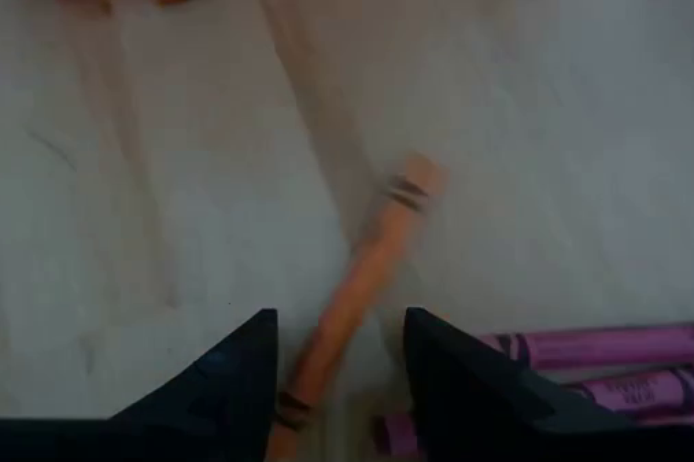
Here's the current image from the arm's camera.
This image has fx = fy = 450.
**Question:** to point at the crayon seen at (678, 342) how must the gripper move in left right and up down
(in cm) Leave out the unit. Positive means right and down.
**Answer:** (+7.8, +0.2)

